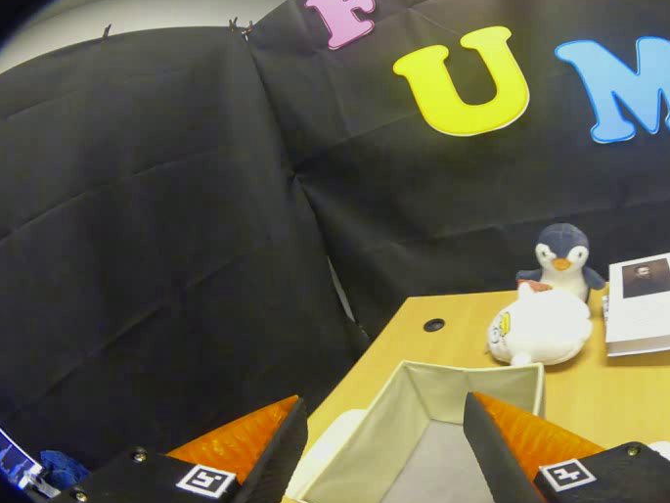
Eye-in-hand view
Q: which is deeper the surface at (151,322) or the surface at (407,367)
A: surface at (151,322)
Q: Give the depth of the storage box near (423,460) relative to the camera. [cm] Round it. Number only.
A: 35
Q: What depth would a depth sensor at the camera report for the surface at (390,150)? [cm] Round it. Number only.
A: 86
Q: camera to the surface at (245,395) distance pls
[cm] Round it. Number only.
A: 82
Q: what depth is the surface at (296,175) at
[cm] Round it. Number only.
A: 109
